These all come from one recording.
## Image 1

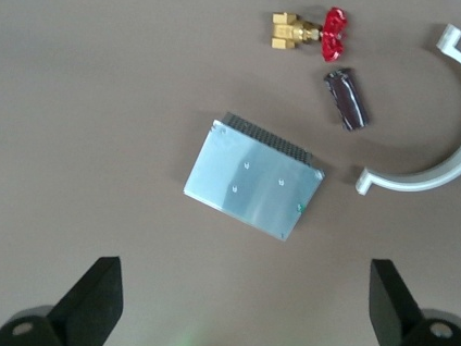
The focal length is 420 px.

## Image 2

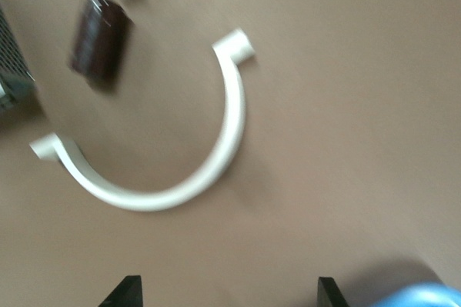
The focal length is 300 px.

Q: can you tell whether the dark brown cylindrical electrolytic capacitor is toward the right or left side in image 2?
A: left
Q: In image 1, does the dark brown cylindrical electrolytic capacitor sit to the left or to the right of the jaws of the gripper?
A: right
